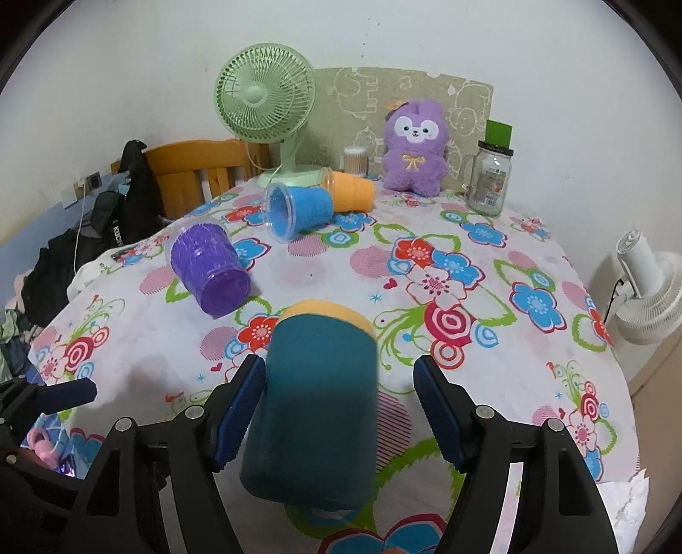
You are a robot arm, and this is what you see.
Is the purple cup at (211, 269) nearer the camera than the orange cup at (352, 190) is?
Yes.
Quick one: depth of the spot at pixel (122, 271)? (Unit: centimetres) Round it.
About 29 centimetres.
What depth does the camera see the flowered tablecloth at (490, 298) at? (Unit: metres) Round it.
0.25 metres, roughly.
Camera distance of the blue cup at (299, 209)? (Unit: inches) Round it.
Close to 12 inches.
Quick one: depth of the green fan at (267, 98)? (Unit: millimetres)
The camera is 371 millimetres from the green fan at (267, 98).
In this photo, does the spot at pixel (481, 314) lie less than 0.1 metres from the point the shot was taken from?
No.
